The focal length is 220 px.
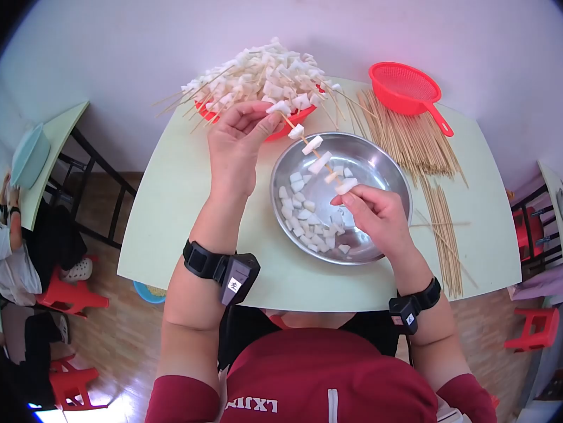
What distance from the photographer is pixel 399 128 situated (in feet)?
1.408

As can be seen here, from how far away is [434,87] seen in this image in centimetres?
37.2

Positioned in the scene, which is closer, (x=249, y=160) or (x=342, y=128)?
(x=249, y=160)

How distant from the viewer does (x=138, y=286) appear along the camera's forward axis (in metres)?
0.822

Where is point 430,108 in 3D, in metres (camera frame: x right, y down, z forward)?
(0.313, -0.219, 0.342)

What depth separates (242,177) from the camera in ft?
0.759

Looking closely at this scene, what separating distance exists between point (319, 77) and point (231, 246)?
1.033ft

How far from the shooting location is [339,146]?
1.087 feet

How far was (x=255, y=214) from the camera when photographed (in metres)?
0.374

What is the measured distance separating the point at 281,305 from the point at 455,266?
13.86 inches

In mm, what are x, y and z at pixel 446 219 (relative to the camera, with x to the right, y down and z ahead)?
(347, 18, 363)

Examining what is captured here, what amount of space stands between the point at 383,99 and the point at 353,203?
0.349 m

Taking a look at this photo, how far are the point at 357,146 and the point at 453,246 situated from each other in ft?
0.957

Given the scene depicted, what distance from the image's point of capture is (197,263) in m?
0.237

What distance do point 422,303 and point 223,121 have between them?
0.360 m

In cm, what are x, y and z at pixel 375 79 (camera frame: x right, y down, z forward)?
(21.6, -31.1, 40.5)

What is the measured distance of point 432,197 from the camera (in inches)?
15.04

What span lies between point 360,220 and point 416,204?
0.226 meters

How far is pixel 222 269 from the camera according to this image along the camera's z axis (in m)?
0.245
